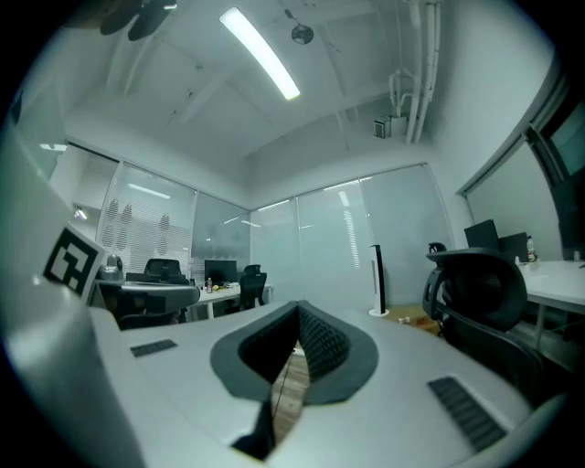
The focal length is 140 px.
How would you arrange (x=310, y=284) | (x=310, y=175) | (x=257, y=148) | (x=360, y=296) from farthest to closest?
1. (x=257, y=148)
2. (x=310, y=175)
3. (x=310, y=284)
4. (x=360, y=296)

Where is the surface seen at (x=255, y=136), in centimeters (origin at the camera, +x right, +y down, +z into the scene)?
(-89.0, -207.6, 255.0)

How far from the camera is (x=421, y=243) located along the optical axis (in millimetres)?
1540

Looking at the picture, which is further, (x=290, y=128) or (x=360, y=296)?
(x=290, y=128)

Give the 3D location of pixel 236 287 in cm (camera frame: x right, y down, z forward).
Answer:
(-102.7, 92.7, 214.0)

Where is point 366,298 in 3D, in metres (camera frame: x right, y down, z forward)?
(1.006, 0.953, 1.771)

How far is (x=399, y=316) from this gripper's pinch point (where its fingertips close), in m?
1.85

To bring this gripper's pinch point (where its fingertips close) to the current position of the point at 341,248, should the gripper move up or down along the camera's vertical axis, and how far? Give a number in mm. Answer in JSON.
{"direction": "down", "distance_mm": 183}

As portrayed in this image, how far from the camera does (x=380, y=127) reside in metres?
1.78

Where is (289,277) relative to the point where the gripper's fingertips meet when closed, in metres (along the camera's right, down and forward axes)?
(-0.127, 0.742, 2.283)

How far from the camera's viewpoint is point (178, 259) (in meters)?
1.62

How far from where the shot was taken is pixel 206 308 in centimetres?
172.9

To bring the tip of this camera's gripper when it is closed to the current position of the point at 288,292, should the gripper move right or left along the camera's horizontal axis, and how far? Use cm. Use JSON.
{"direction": "left", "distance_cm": 14.4}

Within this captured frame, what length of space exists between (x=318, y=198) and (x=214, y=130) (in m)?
2.57

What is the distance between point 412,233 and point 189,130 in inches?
164.09

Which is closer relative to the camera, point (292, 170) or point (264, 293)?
point (264, 293)

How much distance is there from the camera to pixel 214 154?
92.31 inches

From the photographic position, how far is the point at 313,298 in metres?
2.12

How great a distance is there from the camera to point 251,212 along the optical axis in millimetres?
3069

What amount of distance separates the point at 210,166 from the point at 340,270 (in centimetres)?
300.1

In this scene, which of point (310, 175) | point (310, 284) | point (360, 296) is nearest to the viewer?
point (360, 296)

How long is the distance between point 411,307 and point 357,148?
8.790 feet

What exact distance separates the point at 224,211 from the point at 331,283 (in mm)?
2304

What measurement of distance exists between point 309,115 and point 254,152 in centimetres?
183.1

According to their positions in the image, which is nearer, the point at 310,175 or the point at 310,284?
the point at 310,284

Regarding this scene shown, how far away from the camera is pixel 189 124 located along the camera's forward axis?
72.19 inches

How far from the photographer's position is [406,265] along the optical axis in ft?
5.26
